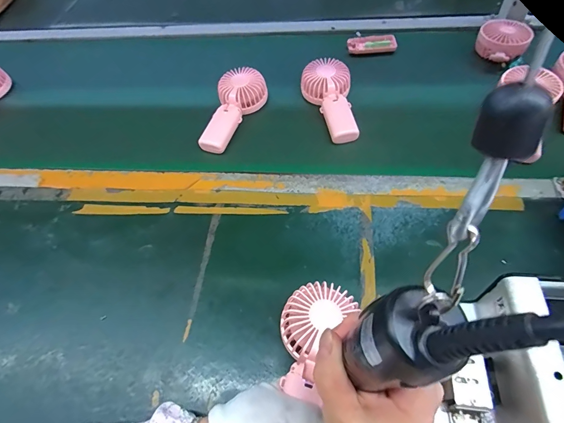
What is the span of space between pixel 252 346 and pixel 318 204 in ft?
0.696

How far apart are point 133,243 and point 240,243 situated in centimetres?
15.2

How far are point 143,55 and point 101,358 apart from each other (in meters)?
0.640

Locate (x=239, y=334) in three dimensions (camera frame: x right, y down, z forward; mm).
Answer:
(-50, 145, 399)

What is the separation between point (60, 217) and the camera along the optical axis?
0.513 m

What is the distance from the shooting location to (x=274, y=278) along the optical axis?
16.95 inches

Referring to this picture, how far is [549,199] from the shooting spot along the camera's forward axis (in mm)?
455

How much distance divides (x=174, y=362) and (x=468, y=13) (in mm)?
843

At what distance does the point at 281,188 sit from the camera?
51.4cm

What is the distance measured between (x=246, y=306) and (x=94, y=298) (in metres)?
0.198

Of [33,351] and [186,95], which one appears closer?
[33,351]

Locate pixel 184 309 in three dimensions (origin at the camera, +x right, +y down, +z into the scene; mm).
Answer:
(-122, 123, 424)

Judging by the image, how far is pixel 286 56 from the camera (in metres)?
0.679

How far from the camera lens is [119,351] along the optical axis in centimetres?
40.0

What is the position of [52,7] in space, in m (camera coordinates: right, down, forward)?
(-0.624, -0.554, 0.922)

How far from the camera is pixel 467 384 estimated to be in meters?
0.262

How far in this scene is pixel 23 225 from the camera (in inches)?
19.98

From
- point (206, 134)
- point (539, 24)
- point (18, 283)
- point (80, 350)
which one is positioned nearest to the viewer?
point (80, 350)

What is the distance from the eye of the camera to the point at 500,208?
46.0 cm

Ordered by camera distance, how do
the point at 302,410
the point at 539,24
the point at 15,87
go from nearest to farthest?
the point at 302,410, the point at 539,24, the point at 15,87

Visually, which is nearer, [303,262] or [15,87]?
[303,262]

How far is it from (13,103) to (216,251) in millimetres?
597
